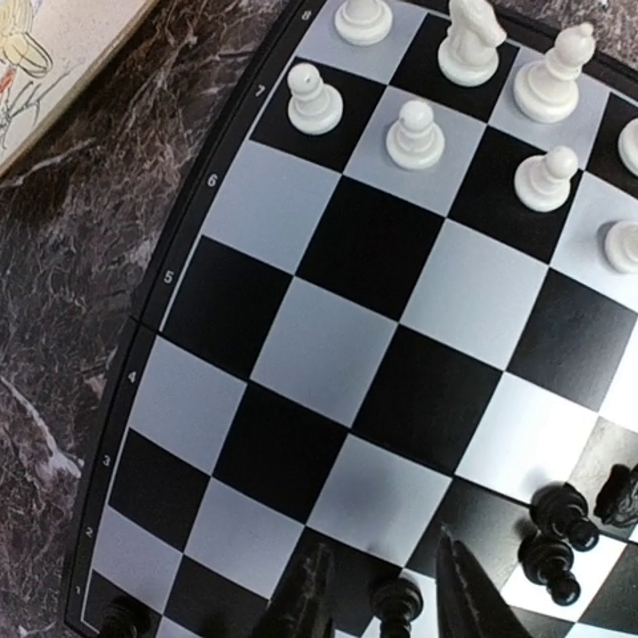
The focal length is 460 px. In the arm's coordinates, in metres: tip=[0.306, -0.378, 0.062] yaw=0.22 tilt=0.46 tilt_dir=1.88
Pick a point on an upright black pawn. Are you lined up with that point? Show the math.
Upright black pawn: pixel (398, 605)
Where the gripper would land: (390, 515)
Error right in the picture ≈ 0.002 m
Error up in the picture ≈ -0.027 m
Picture right, in the arm's axes = (cos(yaw), sin(yaw)) = (cos(0.22), sin(0.22)) = (0.976, 0.218)
Picture up, in the arm's axes = (-sin(yaw), cos(yaw)) = (-0.218, 0.976)
Move = error right × picture right + error up × picture up = 0.002 × (0.976, 0.218) + (-0.027) × (-0.218, 0.976) = (0.008, -0.026) m
New position = tip + move = (0.306, -0.378) + (0.008, -0.026) = (0.314, -0.404) m
Distance to move = √(0.008² + (-0.026)²) = 0.027 m
Lined up (within 0.02 m)? 0.027 ≥ 0.02, so no
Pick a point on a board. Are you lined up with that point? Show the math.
Board: pixel (360, 246)
Where the gripper would land: (390, 515)
Error right in the picture ≈ -0.007 m
Error up in the picture ≈ 0.075 m
Picture right, in the arm's axes = (cos(yaw), sin(yaw)) = (cos(0.22), sin(0.22)) = (0.976, 0.218)
Picture up, in the arm's axes = (-sin(yaw), cos(yaw)) = (-0.218, 0.976)
Move = error right × picture right + error up × picture up = -0.007 × (0.976, 0.218) + 0.075 × (-0.218, 0.976) = (-0.023, 0.072) m
New position = tip + move = (0.306, -0.378) + (-0.023, 0.072) = (0.283, -0.306) m
Distance to move = √((-0.023)² + 0.072²) = 0.076 m
Lined up (within 0.02 m)? 0.076 ≥ 0.02, so no
